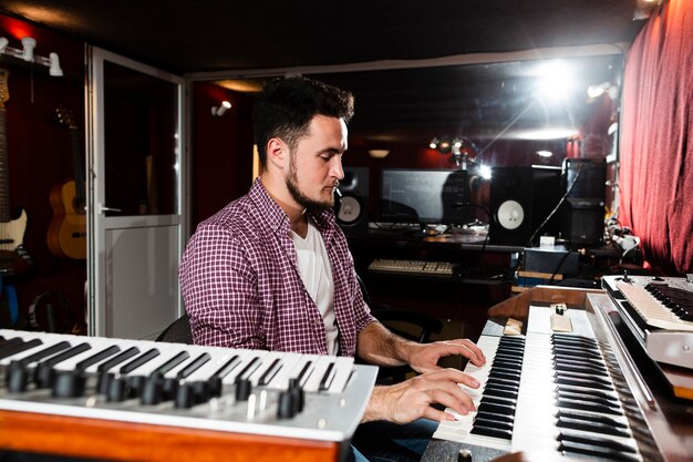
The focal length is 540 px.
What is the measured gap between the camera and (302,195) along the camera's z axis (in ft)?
5.12

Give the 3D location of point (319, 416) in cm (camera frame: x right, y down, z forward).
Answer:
(-3, 18, 53)

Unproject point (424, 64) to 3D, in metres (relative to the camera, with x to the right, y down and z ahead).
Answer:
(0.62, -1.33, 4.33)

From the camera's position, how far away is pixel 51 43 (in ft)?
12.5

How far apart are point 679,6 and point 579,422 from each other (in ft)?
7.16

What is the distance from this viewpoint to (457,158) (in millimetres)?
4613

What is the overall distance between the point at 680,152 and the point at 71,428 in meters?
2.28

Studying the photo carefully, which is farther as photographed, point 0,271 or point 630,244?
point 0,271

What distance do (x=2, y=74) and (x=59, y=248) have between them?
4.04 ft

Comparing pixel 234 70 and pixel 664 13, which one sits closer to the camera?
pixel 664 13

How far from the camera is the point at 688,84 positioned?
81.4 inches

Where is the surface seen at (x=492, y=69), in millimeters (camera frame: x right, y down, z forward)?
(1169, -1298, 4355)

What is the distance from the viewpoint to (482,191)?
466 cm

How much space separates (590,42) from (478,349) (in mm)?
3294

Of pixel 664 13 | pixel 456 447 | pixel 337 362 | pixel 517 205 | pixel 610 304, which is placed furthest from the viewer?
pixel 517 205

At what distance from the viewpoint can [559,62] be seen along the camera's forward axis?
13.4ft

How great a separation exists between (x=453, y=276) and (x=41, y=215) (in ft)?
9.87

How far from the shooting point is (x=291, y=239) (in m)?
1.51

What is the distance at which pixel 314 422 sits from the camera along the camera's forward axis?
518mm

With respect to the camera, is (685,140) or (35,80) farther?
(35,80)

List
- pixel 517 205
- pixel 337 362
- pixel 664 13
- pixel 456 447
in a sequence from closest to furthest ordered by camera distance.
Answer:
pixel 337 362
pixel 456 447
pixel 664 13
pixel 517 205

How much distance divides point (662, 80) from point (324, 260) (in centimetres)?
187

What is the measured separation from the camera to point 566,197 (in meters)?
2.97
